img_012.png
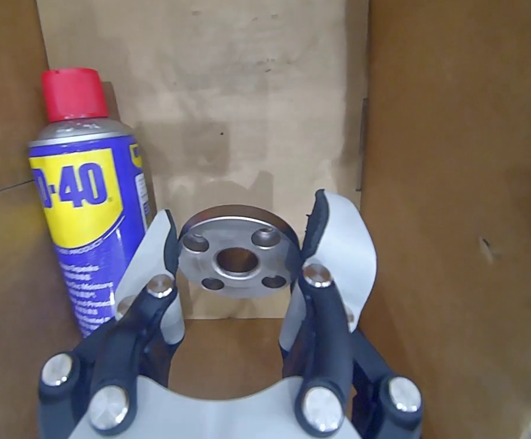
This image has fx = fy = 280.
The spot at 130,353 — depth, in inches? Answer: 3 in.
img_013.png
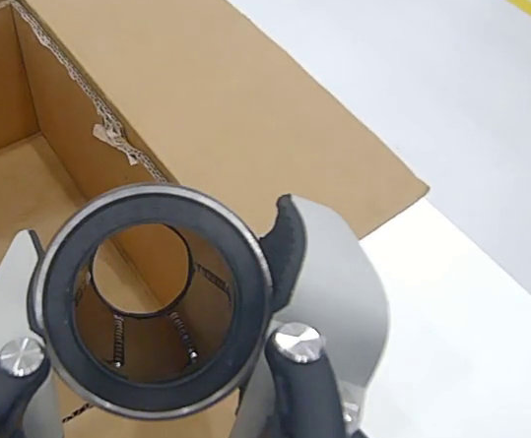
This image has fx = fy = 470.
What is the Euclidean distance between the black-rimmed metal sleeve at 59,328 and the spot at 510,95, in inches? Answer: 75 in.
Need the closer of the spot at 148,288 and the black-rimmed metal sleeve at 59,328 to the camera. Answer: The black-rimmed metal sleeve at 59,328.
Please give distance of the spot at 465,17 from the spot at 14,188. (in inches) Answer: 77 in.
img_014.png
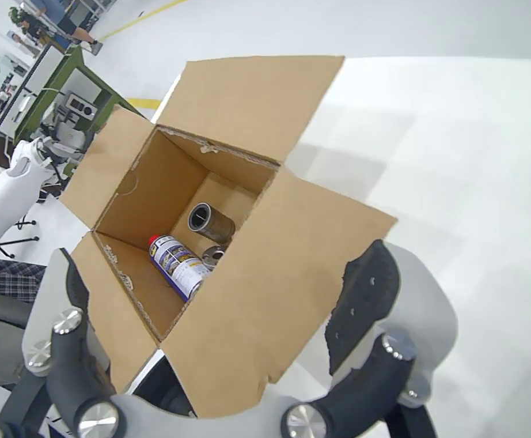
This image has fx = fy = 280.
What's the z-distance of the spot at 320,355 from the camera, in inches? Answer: 14 in.
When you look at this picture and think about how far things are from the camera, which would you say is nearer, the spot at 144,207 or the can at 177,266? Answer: The can at 177,266.
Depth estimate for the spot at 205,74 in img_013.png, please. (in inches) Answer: 12 in.
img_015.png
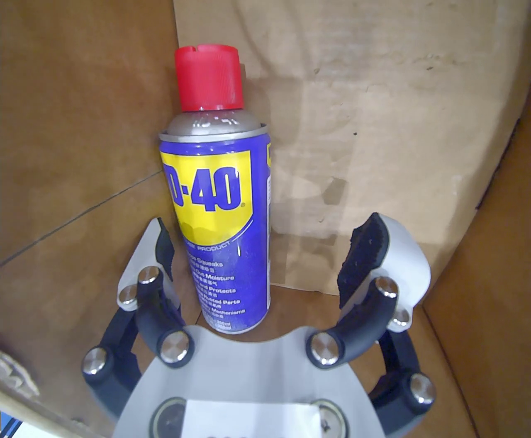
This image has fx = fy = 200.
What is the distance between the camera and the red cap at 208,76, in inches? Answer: 3 in.
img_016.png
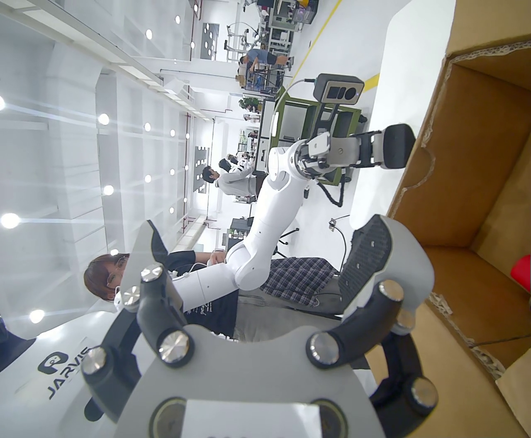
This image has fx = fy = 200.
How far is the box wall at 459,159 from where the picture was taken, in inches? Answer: 9 in.
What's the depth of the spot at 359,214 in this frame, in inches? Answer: 24 in.
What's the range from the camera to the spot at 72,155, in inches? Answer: 145 in.
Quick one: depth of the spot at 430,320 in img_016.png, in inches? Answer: 7 in.
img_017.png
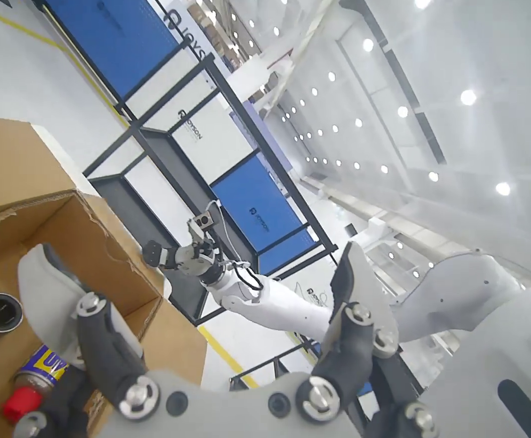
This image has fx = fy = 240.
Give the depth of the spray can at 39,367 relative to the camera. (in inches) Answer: 9 in.
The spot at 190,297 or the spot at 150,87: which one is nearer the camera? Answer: The spot at 190,297.
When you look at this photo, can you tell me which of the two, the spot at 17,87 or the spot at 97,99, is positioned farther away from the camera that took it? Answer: The spot at 97,99.
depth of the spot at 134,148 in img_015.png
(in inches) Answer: 4 in.
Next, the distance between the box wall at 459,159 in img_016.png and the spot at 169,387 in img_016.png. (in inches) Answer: 13 in.
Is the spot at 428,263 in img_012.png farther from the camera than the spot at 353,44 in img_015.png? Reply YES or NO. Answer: YES.
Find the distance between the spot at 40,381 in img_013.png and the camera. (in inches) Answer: 3 in.
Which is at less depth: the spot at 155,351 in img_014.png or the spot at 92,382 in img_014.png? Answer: The spot at 92,382 in img_014.png.
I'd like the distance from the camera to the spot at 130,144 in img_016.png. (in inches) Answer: 188 in.
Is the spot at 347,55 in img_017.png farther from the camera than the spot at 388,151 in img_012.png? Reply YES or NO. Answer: YES.
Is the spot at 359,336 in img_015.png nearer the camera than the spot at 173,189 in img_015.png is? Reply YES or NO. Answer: YES.
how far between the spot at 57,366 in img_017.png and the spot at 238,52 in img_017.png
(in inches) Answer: 237 in.
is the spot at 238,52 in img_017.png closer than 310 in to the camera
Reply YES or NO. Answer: YES.
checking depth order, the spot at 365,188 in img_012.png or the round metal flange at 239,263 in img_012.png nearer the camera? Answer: The round metal flange at 239,263 in img_012.png.
